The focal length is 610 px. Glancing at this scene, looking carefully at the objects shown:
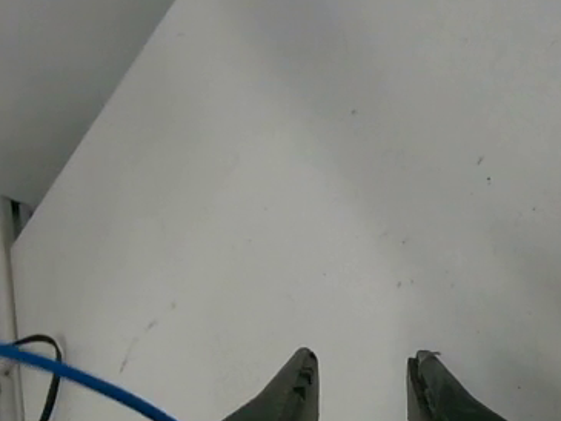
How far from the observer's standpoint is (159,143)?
451mm

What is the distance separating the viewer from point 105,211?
18.72 inches

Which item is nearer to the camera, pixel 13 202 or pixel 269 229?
pixel 269 229

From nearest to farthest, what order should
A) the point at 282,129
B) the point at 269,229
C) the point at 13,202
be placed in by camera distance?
the point at 269,229 < the point at 282,129 < the point at 13,202

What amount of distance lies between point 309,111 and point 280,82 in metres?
0.042

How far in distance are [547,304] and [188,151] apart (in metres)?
0.279

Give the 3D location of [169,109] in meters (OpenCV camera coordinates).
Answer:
(-0.078, -0.071, 0.459)

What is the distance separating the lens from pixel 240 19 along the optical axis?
0.430 meters

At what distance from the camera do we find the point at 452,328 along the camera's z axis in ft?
0.701

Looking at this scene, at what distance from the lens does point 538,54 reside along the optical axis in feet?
0.762

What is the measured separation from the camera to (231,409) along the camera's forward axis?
288 millimetres

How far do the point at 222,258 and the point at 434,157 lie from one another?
5.49 inches

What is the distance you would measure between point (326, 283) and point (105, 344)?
192 mm

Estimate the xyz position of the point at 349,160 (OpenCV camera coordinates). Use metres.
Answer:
(0.034, -0.024, 0.292)

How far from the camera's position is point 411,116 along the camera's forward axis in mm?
272

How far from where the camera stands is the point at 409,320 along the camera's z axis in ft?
0.754

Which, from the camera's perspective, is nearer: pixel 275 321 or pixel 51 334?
pixel 275 321

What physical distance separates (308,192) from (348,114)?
4.4 cm

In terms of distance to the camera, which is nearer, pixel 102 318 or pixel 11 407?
pixel 102 318

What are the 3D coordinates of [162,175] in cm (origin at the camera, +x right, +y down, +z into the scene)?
(-7.8, -2.3, 42.9)

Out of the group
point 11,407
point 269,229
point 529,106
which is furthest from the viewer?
point 11,407

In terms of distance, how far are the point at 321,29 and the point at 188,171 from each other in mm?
125

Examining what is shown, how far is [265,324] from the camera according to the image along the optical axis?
29.2cm
